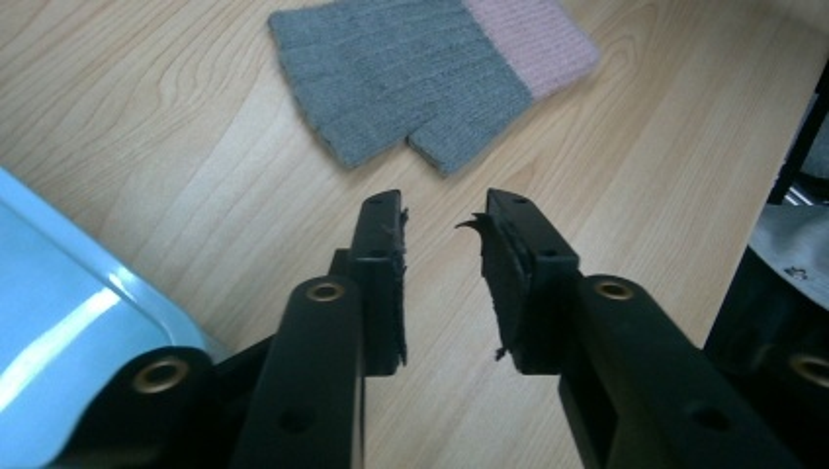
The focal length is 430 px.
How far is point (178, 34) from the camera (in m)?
0.205
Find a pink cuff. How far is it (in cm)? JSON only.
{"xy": [548, 49], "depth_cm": 22.4}
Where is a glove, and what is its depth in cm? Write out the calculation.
Pixel: (425, 73)
Endpoints: (292, 86), (562, 86)
Size in the image = 562 − 292 = 270 px
True size ≈ 13.7 cm
Distance = focal length × true size ÷ size in the image = 430 × 13.7 ÷ 270 = 21.8 cm
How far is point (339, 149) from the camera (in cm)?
19.3
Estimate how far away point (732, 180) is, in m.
0.242
